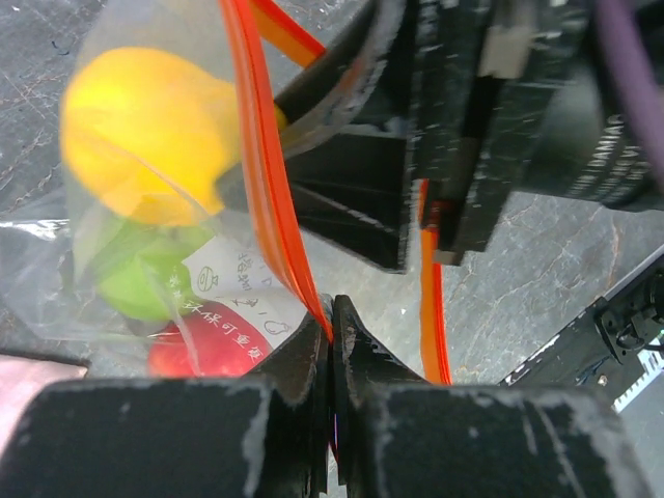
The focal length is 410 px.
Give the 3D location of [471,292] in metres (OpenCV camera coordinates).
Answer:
(0.133, 0.044, 0.406)

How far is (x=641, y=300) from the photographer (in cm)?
46.7

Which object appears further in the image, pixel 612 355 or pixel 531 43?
pixel 612 355

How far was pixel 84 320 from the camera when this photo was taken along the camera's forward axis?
0.30 metres

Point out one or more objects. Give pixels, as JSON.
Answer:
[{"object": "clear zip-top bag", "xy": [125, 223]}, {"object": "red-orange zipper strip", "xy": [259, 156]}]

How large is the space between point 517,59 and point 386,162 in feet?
0.16

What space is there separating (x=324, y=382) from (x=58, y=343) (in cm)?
30.4

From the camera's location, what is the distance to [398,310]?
0.38m

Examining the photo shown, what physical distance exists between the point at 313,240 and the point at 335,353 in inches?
10.49

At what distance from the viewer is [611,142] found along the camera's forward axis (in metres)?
0.10

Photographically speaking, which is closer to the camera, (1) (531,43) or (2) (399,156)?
(1) (531,43)

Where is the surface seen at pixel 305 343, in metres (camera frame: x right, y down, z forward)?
(-0.008, 0.023, 0.096)

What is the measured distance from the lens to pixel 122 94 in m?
0.15

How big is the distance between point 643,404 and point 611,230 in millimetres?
211

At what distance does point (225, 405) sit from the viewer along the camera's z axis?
32 mm

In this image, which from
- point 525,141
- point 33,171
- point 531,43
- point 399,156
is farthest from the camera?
point 33,171

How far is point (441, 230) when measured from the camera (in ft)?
0.46

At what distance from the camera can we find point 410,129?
0.314ft
